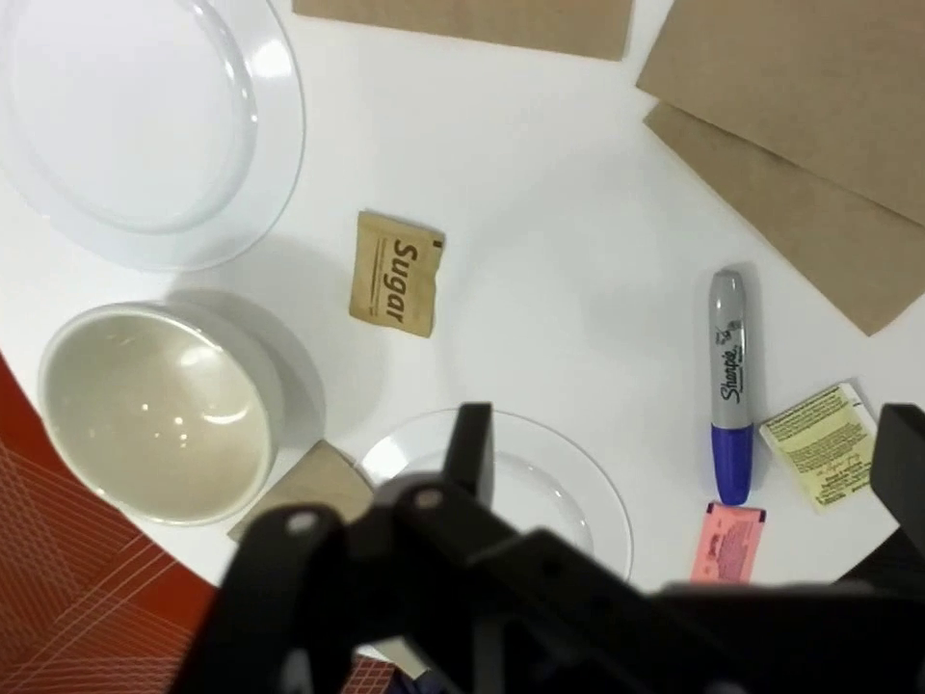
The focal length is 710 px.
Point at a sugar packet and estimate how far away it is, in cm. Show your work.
Pixel: (396, 276)
Edge pixels: (389, 327), (402, 220)
Span in pixels = sqrt((402 - 389)^2 + (327 - 220)^2) = 108 px
Physical span ≈ 6.2 cm
Depth = focal length * physical span / span in pixels = 710 * 6.2 / 108 = 40.8 cm
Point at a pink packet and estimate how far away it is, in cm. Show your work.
Pixel: (728, 545)
Edge pixels: (700, 539), (755, 552)
Span in pixels = sqrt((755 - 700)^2 + (552 - 539)^2) = 57 px
Physical span ≈ 3.5 cm
Depth = focal length * physical span / span in pixels = 710 * 3.5 / 57 = 43.6 cm
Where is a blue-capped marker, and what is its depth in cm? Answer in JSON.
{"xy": [730, 386], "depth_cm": 38.4}
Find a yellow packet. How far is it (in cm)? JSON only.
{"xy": [823, 442], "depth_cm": 40.1}
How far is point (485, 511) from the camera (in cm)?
11.3
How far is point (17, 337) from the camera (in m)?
0.422
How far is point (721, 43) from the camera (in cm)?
33.7
